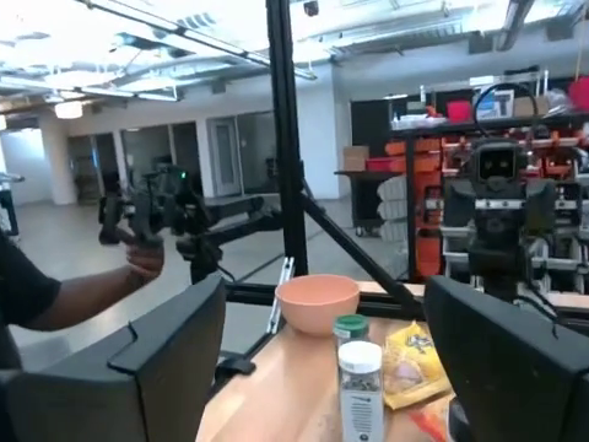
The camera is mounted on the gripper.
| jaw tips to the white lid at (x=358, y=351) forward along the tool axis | 0.246m. |
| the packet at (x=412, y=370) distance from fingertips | 0.430m. |
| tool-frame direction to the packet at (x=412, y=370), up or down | Down. |
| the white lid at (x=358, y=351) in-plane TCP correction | 0.066m right; 0.217m down. |
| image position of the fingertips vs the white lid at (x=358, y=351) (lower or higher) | Higher. |
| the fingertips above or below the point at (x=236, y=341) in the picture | Above. |
